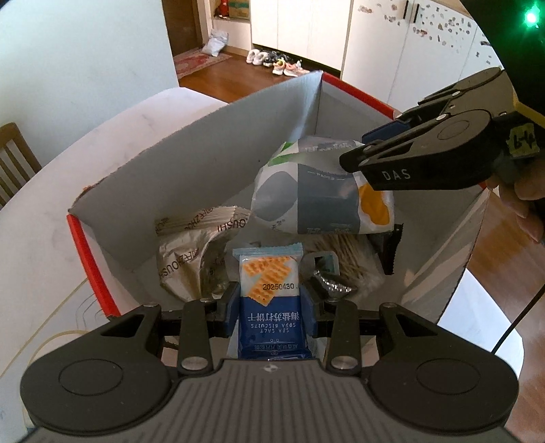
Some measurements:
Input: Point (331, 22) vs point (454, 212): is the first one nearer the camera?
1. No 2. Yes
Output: 1
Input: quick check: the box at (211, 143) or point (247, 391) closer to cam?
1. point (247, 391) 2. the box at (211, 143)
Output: 1
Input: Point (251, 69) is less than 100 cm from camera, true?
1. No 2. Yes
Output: 1
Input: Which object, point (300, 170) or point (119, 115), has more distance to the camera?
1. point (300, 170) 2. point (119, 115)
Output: 2
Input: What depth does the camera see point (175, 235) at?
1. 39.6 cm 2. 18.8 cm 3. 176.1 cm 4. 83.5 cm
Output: 2
